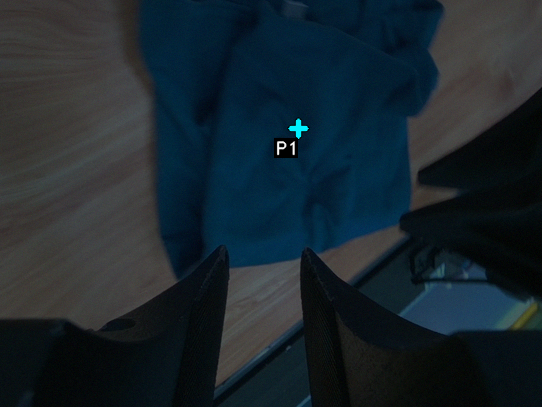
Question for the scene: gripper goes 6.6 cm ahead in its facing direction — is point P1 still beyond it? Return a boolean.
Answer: True
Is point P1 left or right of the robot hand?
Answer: Right
